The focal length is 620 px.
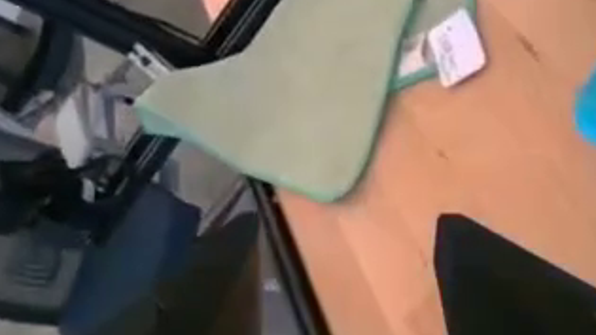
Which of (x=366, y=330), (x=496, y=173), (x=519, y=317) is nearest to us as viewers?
(x=519, y=317)

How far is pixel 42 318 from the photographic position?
180.3cm

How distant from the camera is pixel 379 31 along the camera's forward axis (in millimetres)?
493

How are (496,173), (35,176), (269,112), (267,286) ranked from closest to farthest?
(496,173), (267,286), (269,112), (35,176)

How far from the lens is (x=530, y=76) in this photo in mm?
382

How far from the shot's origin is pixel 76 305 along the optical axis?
5.884 ft

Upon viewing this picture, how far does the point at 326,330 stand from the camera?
0.45 metres

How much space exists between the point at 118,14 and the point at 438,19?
0.33m

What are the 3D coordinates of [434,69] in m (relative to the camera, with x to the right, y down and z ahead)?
(0.099, -0.072, 0.443)

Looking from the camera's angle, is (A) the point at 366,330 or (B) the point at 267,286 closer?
(A) the point at 366,330

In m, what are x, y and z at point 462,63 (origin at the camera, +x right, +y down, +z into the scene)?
(0.114, -0.073, 0.423)

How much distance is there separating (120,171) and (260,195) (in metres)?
0.29

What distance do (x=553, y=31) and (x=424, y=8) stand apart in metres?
0.12

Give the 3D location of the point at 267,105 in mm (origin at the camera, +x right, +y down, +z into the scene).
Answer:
(-29, -60, 587)

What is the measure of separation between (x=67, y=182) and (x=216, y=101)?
264 millimetres

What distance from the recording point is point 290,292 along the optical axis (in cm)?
49.0

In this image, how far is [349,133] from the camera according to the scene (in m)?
0.49

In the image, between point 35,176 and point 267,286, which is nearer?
point 267,286

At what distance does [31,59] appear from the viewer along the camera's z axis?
2892mm

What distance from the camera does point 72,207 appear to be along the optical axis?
2.498 feet

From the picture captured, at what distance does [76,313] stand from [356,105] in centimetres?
152.1

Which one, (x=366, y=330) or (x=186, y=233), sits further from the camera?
(x=186, y=233)

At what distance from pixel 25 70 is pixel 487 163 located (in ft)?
9.61
